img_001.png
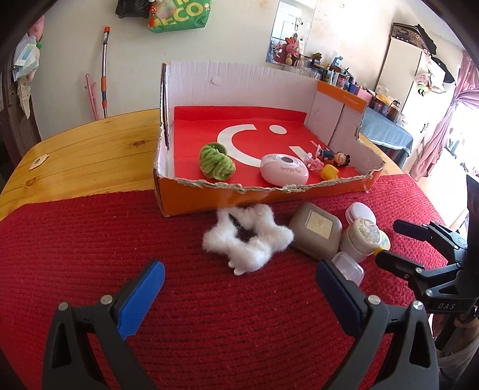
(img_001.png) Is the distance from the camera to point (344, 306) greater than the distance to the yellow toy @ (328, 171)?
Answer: No.
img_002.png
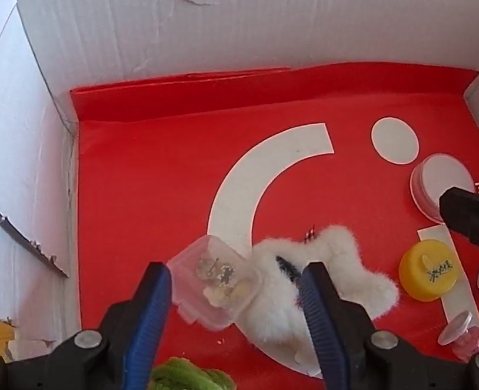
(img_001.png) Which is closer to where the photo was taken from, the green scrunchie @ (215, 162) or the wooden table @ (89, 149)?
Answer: The green scrunchie.
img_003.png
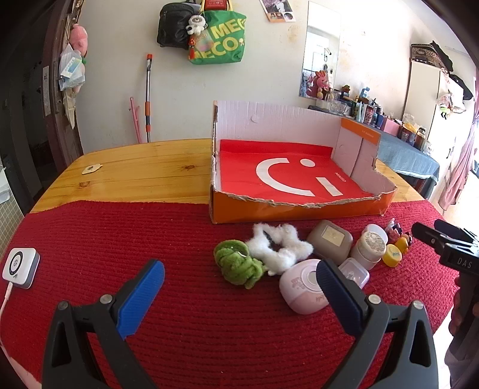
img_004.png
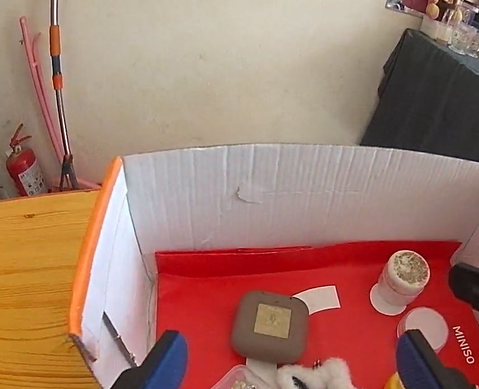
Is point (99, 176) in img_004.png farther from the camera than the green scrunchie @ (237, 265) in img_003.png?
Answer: Yes.
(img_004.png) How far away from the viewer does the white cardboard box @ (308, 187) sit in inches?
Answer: Around 8.7 inches.
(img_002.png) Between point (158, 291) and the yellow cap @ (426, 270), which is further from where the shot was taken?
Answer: The yellow cap @ (426, 270).
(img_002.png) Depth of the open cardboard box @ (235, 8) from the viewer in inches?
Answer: Around 5.8 inches.
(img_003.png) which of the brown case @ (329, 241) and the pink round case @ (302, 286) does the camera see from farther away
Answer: The brown case.
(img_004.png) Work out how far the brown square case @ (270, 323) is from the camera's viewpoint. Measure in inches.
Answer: Around 8.2 inches.
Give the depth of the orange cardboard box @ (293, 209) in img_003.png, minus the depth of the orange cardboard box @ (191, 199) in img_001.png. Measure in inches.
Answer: 1.9 inches.
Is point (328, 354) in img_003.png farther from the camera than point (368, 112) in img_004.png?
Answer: No.
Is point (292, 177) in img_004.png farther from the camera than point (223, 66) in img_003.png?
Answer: No.
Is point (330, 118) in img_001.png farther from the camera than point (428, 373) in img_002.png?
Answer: Yes.
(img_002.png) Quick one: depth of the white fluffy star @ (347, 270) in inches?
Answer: Around 5.7 inches.
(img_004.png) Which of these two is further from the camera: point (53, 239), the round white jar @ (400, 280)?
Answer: Point (53, 239).
